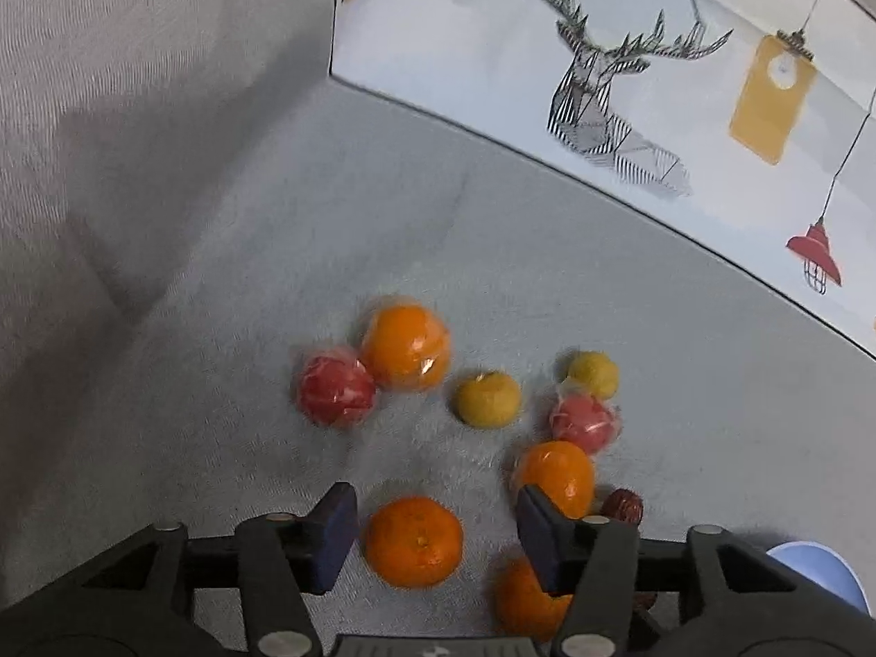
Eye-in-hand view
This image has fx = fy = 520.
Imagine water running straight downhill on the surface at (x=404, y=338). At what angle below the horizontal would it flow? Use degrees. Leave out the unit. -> 18
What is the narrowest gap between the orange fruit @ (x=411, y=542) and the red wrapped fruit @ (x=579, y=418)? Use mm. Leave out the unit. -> 66
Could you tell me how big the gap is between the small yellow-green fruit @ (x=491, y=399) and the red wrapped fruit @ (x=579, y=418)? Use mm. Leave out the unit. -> 17
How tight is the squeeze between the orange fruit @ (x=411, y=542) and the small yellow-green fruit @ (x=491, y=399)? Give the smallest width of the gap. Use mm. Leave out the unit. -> 45
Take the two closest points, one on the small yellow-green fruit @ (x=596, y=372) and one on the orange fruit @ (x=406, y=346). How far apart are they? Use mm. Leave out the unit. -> 67
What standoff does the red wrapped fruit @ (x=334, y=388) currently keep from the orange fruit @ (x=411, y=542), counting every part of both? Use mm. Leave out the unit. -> 36
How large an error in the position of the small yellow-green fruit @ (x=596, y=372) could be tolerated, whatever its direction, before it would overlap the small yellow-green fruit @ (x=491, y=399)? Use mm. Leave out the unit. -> 33
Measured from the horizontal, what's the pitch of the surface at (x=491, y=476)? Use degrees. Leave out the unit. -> 0
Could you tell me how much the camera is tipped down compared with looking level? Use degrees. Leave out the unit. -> 59
